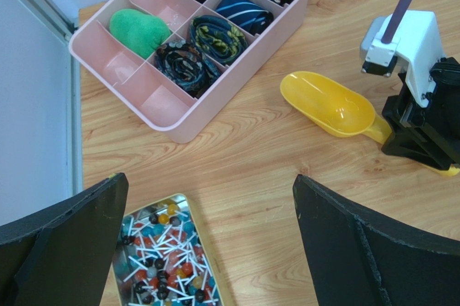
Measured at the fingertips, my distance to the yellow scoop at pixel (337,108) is 29.5 cm.
